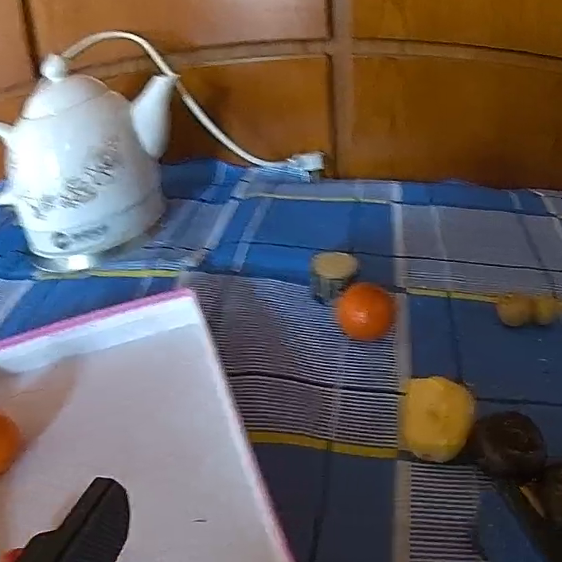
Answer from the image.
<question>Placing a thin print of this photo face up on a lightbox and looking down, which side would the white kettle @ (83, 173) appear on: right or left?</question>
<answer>Left</answer>
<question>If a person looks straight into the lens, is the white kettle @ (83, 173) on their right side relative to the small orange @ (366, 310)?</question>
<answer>Yes</answer>
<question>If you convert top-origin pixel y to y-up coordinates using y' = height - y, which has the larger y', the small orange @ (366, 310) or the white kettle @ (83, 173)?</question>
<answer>The white kettle</answer>
